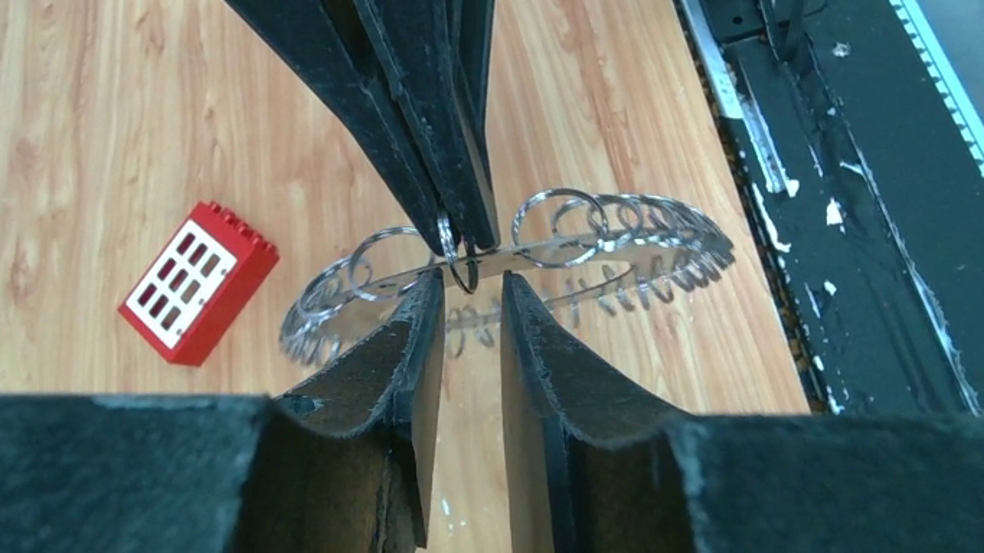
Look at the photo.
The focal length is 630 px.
Do I correct left or right to get aligned with the red block?
Answer:
Left.
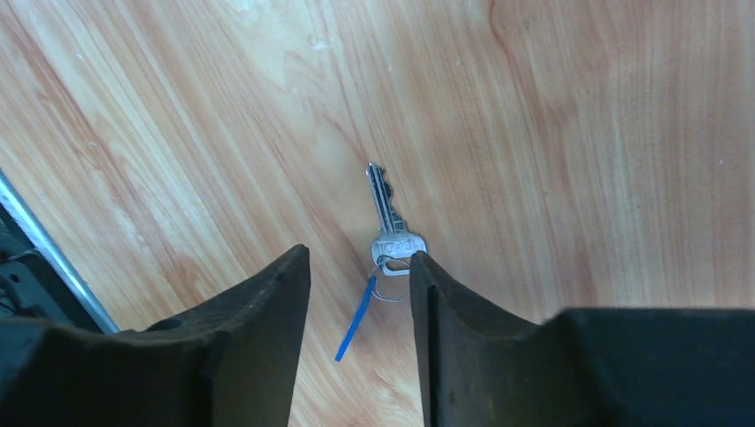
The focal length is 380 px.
Do I correct left or right to get aligned with the small key @ [397, 244]?
Answer:
Right.
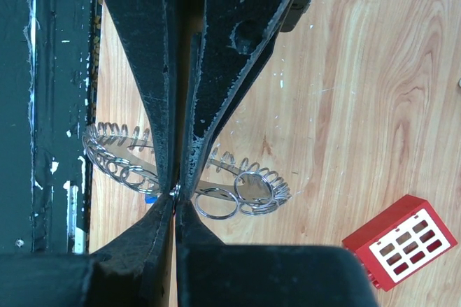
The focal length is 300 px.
Do I correct left or right to get aligned with the red block?
Answer:
Right.
